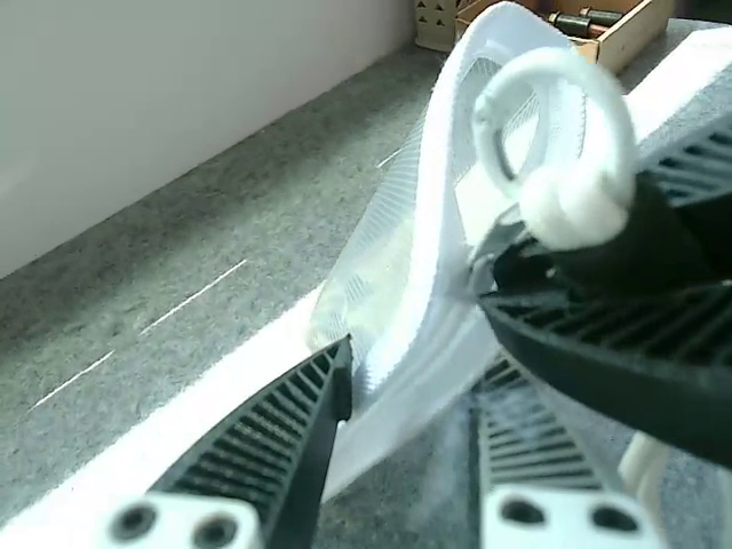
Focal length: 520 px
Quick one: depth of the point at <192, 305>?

0.322 m

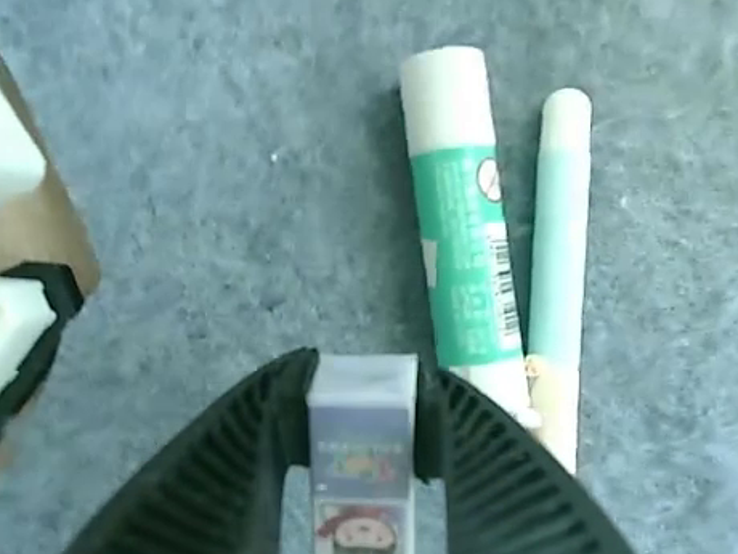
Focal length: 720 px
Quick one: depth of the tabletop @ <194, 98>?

0.173 m

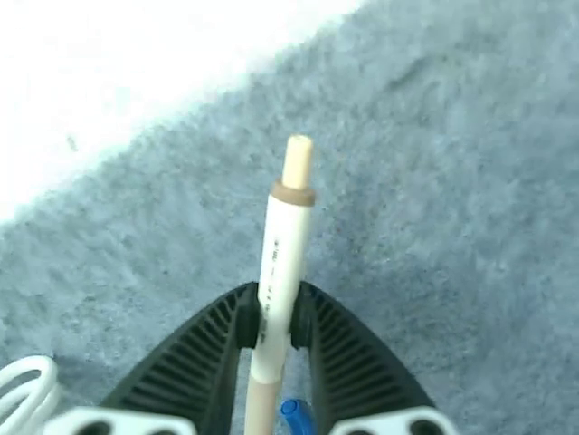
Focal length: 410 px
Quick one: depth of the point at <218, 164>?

0.139 m

